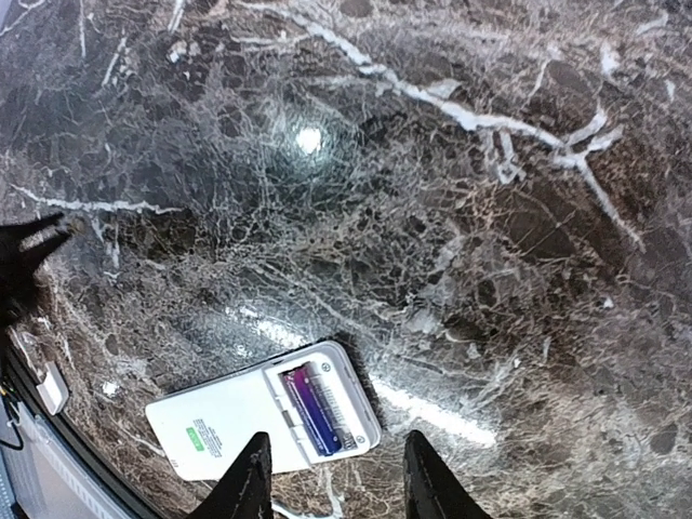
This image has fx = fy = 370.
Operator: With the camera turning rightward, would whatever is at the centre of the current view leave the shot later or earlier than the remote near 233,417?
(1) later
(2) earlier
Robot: 1
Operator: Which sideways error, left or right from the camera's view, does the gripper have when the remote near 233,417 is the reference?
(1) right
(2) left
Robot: 1
